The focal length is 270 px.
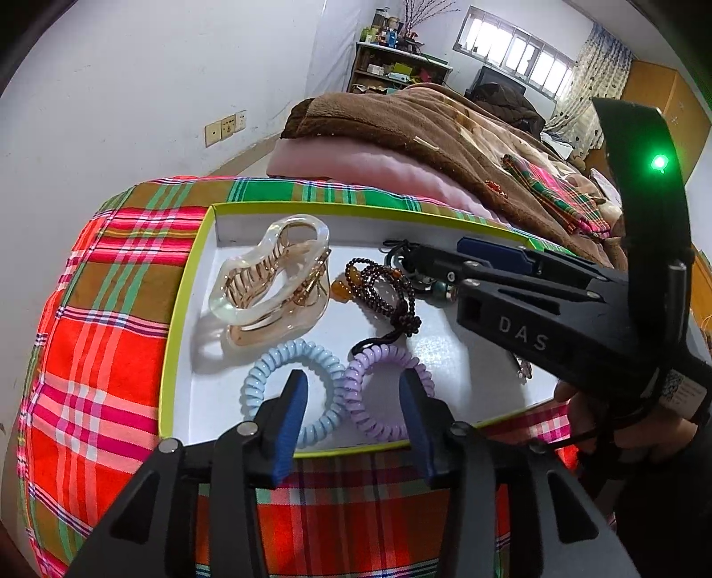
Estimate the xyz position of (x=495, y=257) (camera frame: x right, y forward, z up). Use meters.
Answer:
(0.095, 0.162, 0.032)

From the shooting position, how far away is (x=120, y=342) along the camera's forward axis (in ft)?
0.39

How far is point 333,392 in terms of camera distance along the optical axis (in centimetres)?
13.8

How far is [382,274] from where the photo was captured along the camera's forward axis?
0.603ft

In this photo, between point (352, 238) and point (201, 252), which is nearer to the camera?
point (201, 252)

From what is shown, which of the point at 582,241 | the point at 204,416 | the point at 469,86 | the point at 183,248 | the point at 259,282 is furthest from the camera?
the point at 469,86

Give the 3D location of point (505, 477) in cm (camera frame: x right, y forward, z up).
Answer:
(4.7, 6.1, -5.2)

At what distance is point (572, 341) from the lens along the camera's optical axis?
0.06 meters

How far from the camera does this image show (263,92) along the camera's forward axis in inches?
35.99

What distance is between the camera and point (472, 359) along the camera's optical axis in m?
0.17

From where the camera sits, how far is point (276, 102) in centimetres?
104.6

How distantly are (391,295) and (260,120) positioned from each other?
51.04 inches

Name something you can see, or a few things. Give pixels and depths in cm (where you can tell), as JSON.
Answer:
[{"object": "tray", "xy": [178, 337], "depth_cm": 11.3}, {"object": "bead bracelet", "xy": [382, 288]}, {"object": "plaid cloth", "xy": [102, 320]}]

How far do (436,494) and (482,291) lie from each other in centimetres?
10.9

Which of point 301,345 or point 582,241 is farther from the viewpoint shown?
point 582,241

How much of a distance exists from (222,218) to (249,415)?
0.13 meters

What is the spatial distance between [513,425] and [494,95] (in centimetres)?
230.9

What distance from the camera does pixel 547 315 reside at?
72 millimetres
